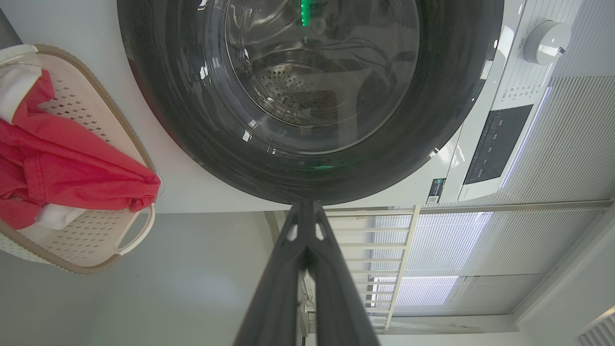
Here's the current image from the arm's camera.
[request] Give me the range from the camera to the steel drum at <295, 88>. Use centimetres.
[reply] About 39.5 cm.
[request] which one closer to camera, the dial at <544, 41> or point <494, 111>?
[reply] The dial at <544, 41>.
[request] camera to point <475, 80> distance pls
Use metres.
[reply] About 0.306 m.
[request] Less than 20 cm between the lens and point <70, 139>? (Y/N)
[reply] N.
